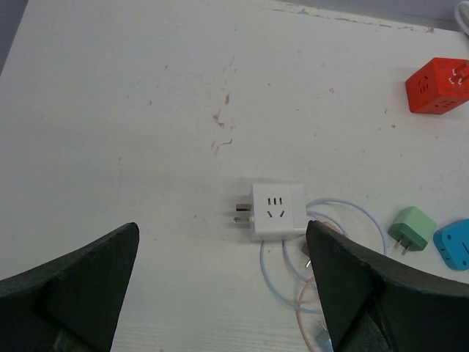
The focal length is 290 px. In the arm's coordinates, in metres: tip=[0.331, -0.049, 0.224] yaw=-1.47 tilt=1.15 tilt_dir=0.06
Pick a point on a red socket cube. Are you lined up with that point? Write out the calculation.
Red socket cube: pixel (437, 88)
Where the gripper would land if lowered vertically: (213, 249)
Gap right in the picture ≈ 0.303 m
Gap up in the picture ≈ 0.215 m
Picture right, in the arm's axes = (cos(yaw), sin(yaw)) = (cos(-1.47), sin(-1.47)) = (0.101, -0.995)
Picture up, in the arm's axes = (-sin(yaw), cos(yaw)) = (0.995, 0.101)
Move = gap right · picture right + gap up · picture up = 0.303 · (0.101, -0.995) + 0.215 · (0.995, 0.101) = (0.245, -0.280) m
Target = tip + move = (0.331, -0.049) + (0.245, -0.280) = (0.576, -0.329) m
Distance to move = √(0.245² + (-0.280)²) = 0.372 m
Lined up (within 0.02 m)? 0.372 ≥ 0.02, so no
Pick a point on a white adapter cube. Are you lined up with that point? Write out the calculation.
White adapter cube: pixel (277, 207)
Where the gripper would land if lowered vertically: (213, 249)
Gap right in the picture ≈ 0.067 m
Gap up in the picture ≈ 0.042 m
Picture right, in the arm's axes = (cos(yaw), sin(yaw)) = (cos(-1.47), sin(-1.47)) = (0.101, -0.995)
Picture up, in the arm's axes = (-sin(yaw), cos(yaw)) = (0.995, 0.101)
Move = gap right · picture right + gap up · picture up = 0.067 · (0.101, -0.995) + 0.042 · (0.995, 0.101) = (0.049, -0.062) m
Target = tip + move = (0.331, -0.049) + (0.049, -0.062) = (0.380, -0.111) m
Distance to move = √(0.049² + (-0.062)²) = 0.079 m
Lined up (within 0.02 m)? 0.079 ≥ 0.02, so no
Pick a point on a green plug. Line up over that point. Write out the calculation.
Green plug: pixel (412, 229)
Where the gripper would land if lowered vertically: (213, 249)
Gap right in the picture ≈ 0.251 m
Gap up in the picture ≈ 0.024 m
Picture right, in the arm's axes = (cos(yaw), sin(yaw)) = (cos(-1.47), sin(-1.47)) = (0.101, -0.995)
Picture up, in the arm's axes = (-sin(yaw), cos(yaw)) = (0.995, 0.101)
Move = gap right · picture right + gap up · picture up = 0.251 · (0.101, -0.995) + 0.024 · (0.995, 0.101) = (0.049, -0.247) m
Target = tip + move = (0.331, -0.049) + (0.049, -0.247) = (0.380, -0.296) m
Distance to move = √(0.049² + (-0.247)²) = 0.252 m
Lined up already (within 0.02 m)? 0.252 ≥ 0.02, so no
